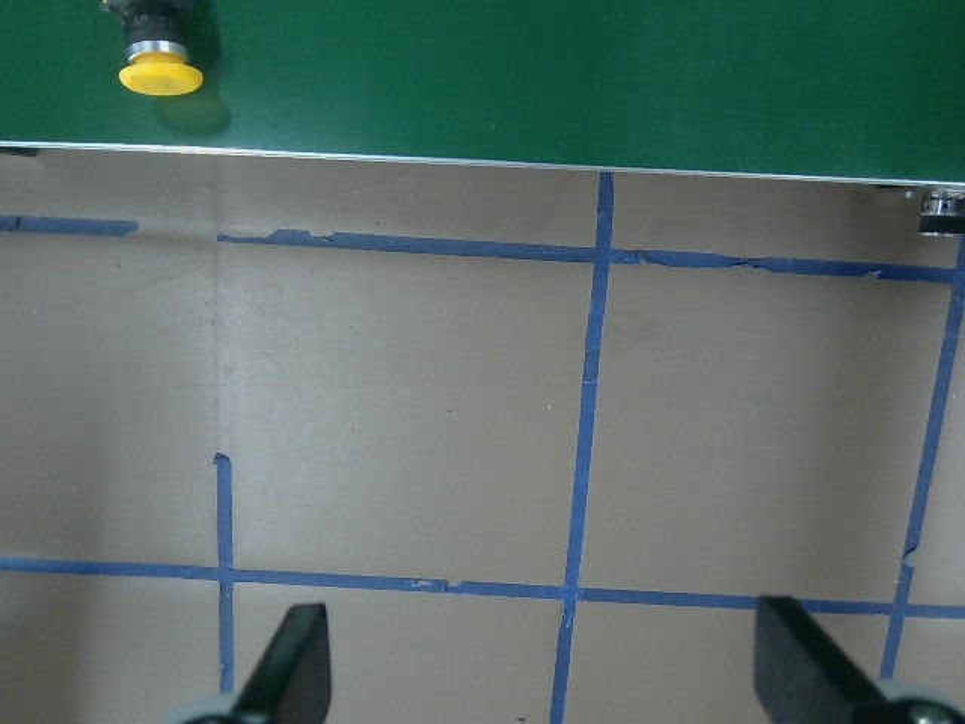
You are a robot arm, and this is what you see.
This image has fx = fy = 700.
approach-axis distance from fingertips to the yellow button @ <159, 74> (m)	0.204
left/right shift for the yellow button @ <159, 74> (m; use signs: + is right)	-0.173
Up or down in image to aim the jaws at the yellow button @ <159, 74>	up
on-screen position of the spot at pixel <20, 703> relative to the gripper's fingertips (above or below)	below
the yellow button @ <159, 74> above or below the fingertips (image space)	above
